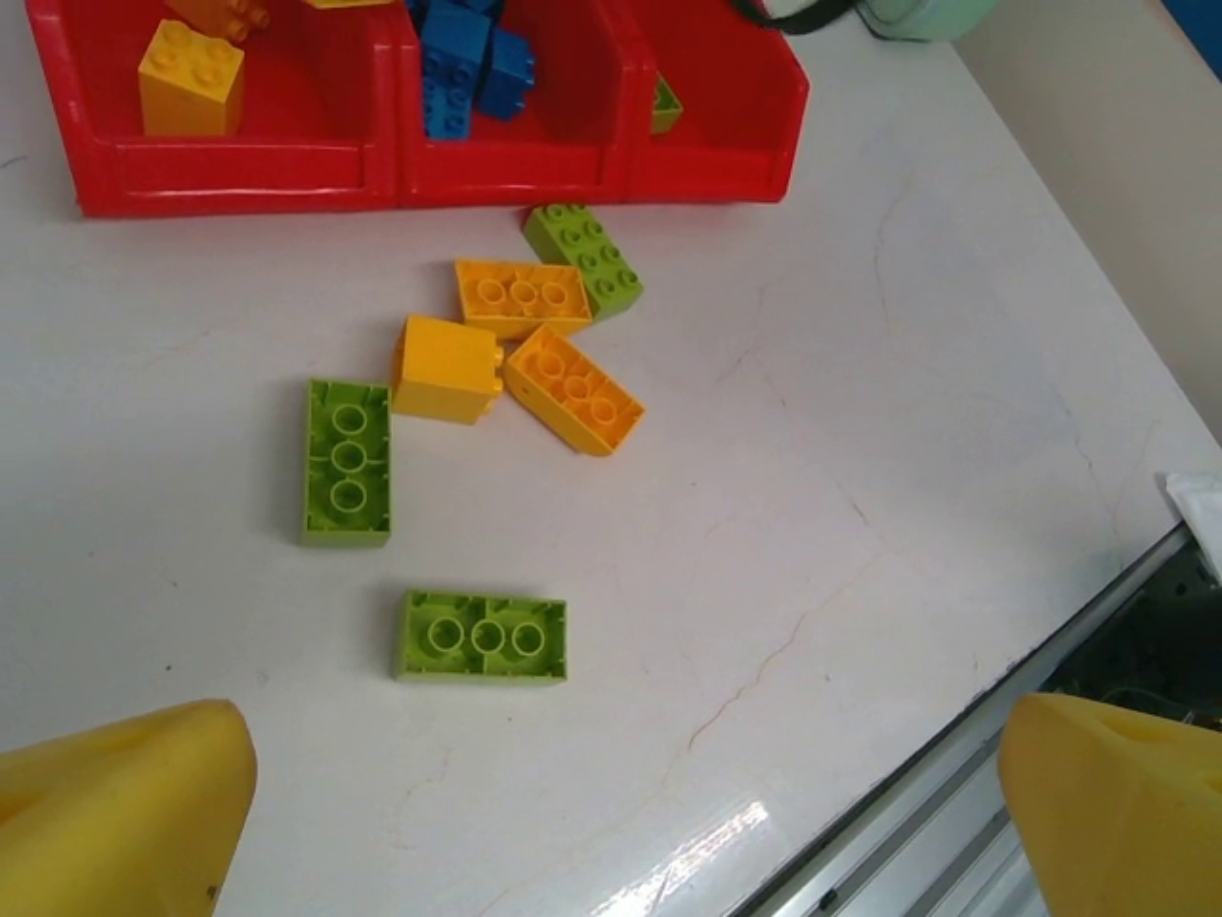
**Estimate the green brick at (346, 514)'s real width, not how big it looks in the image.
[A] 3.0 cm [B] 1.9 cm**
A

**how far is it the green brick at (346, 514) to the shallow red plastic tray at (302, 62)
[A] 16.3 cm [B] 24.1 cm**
B

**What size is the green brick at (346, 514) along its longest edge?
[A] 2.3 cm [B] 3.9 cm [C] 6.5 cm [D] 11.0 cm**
C

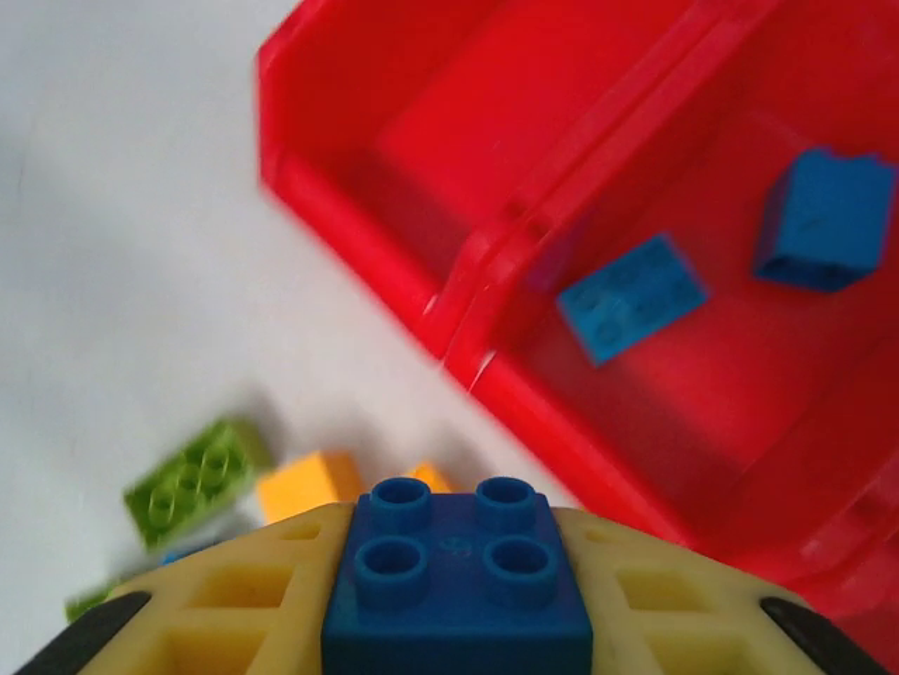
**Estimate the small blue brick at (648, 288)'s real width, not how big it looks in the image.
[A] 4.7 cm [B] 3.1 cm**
B

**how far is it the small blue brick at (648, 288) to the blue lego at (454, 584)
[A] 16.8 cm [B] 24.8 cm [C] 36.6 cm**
A

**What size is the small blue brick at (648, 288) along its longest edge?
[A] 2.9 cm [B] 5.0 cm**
B

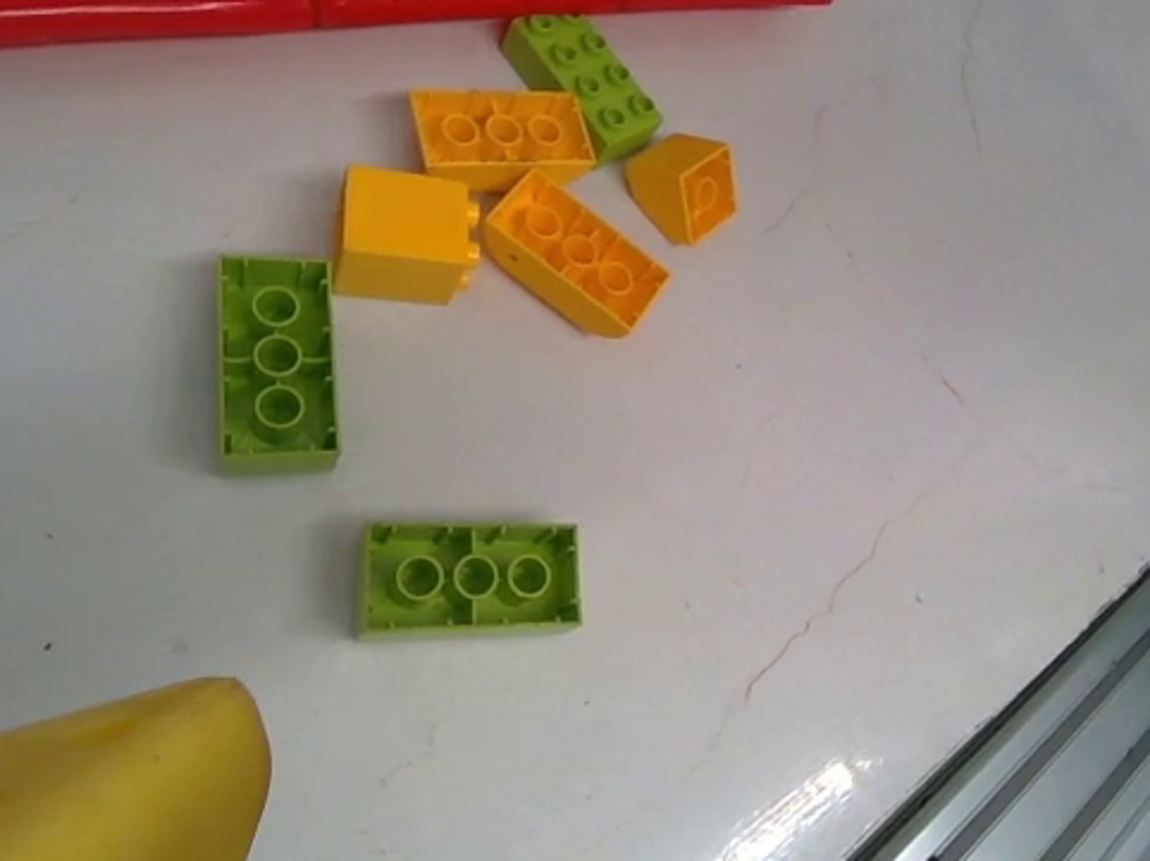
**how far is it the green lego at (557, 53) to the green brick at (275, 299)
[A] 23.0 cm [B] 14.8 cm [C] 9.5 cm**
B

